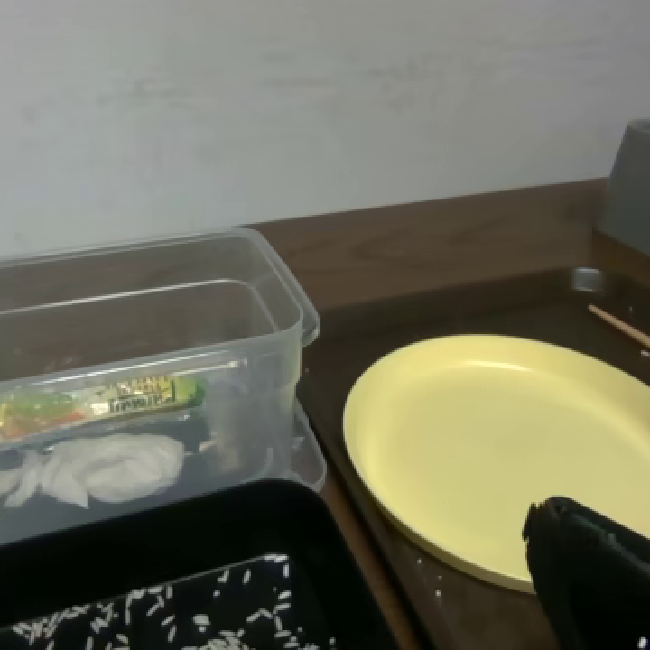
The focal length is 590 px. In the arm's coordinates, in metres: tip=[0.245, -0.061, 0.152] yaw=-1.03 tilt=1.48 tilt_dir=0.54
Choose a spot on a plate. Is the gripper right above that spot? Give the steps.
Plate: pixel (495, 423)
Going straight down, the gripper lands: below the image
Error right in the image ≈ 0.142 m
Error up in the image ≈ 0.199 m
Image right, in the arm's axes = (cos(yaw), sin(yaw)) = (cos(-1.03), sin(-1.03)) = (0.515, -0.857)
Image up, in the arm's axes = (-sin(yaw), cos(yaw)) = (0.857, 0.515)
Move = error right · image right + error up · image up = 0.142 · (0.515, -0.857) + 0.199 · (0.857, 0.515) = (0.244, -0.019) m
New position = tip + move = (0.245, -0.061) + (0.244, -0.019) = (0.489, -0.080) m
Length of the move = √(0.244² + (-0.019)²) = 0.245 m
Lined up (within 0.02 m)? 0.245 ≥ 0.02, so no
